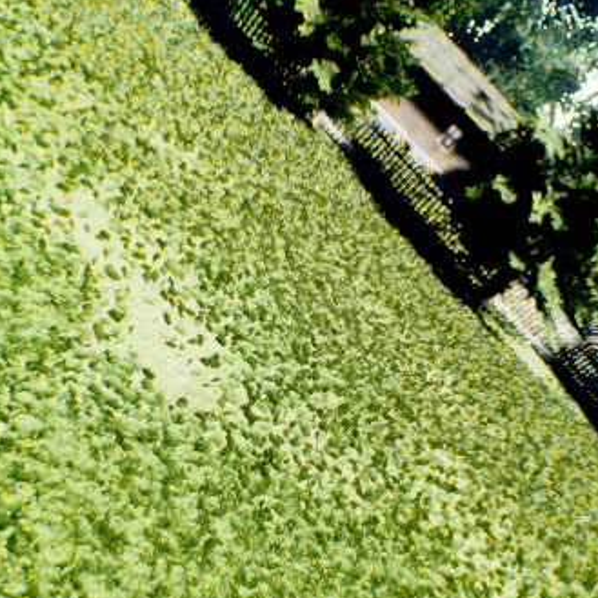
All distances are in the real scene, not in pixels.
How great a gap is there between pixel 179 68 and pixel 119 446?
8.76 meters

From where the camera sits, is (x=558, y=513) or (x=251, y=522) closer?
(x=251, y=522)

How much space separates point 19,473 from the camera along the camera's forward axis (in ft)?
8.92

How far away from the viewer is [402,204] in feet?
66.3

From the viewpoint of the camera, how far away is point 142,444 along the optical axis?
350 centimetres

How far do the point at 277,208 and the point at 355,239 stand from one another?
8.98 feet

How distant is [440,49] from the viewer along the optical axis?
39.6 metres

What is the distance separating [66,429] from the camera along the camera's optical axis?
124 inches

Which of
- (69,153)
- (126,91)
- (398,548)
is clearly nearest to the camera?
(398,548)

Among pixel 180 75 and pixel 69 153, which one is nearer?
pixel 69 153

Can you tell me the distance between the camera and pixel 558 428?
13.3m

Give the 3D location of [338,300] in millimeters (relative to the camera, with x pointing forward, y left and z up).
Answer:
(8135, -546, -61)

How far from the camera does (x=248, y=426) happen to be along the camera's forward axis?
437cm

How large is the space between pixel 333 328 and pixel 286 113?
395 inches

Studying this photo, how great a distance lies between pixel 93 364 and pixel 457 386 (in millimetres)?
6991

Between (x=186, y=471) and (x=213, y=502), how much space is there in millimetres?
259

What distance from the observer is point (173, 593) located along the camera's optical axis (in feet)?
9.22

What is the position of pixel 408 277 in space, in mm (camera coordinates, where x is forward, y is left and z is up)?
(12683, -2326, 408)

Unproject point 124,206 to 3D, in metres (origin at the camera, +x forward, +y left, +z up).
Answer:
(5.47, 1.62, 0.83)

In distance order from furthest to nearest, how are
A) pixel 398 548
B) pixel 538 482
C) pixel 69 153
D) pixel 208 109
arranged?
pixel 208 109
pixel 538 482
pixel 69 153
pixel 398 548

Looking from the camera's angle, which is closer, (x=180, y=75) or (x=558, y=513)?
(x=558, y=513)

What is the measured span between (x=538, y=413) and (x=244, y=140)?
8.43 m

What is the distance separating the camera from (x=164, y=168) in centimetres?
698
